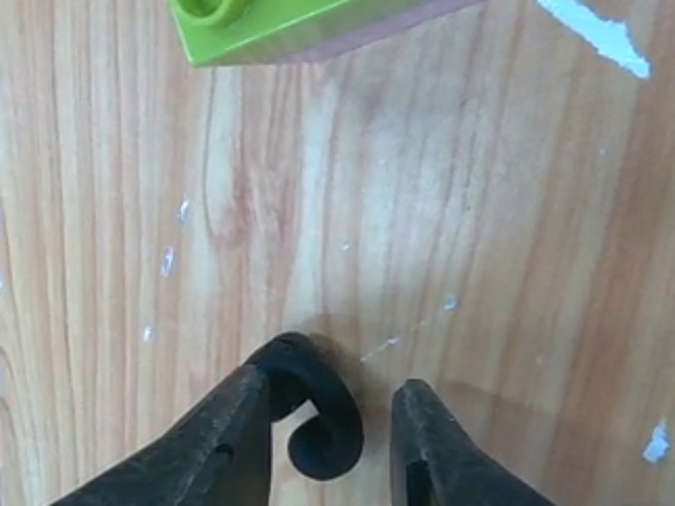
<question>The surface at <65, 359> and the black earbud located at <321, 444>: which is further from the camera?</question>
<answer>the surface at <65, 359></answer>
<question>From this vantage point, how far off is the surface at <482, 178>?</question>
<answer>about 0.144 meters</answer>
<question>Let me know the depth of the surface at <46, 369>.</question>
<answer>about 0.192 meters</answer>
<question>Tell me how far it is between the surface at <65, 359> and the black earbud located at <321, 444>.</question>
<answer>about 0.062 meters</answer>
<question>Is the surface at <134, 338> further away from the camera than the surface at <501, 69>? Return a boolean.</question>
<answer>true</answer>
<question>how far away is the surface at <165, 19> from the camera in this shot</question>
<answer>about 0.161 meters</answer>
